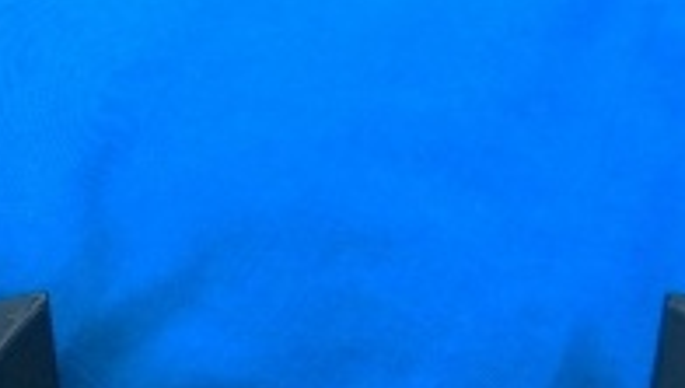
For this image, determine the depth of the spot at 148,305. No need to be exact.
Answer:
approximately 10cm
What's the depth to the spot at 487,204? No need to be exact.
Answer:
approximately 12cm
Determine whether the spot at 515,351 or the spot at 375,141 is closer to the camera.
Answer:
the spot at 515,351
depth of the spot at 148,253
No need to be exact.
Answer:
approximately 11cm
the depth at the spot at 438,12? No need to be exact.
Answer:
approximately 15cm
What's the z-distance of the spot at 78,33 from the camera? No need to be exact.
Answer:
approximately 14cm
